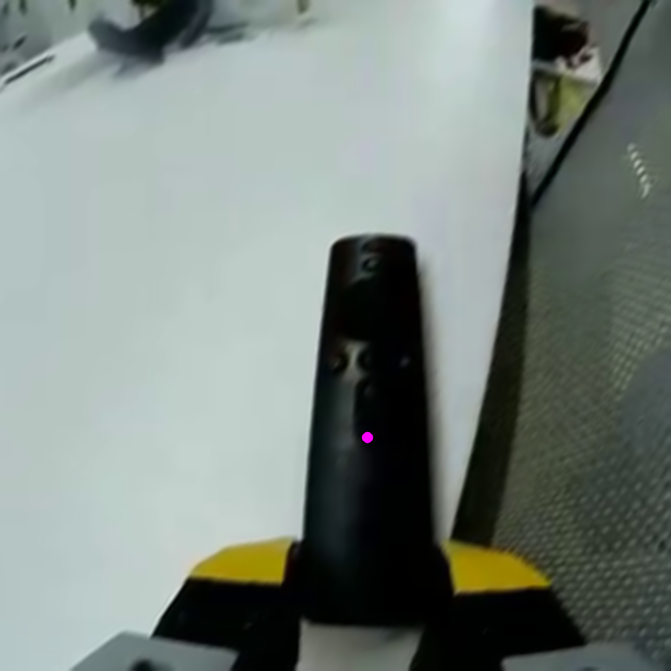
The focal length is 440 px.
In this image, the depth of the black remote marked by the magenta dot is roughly 12.1 cm.
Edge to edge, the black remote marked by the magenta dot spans 3.4 cm.
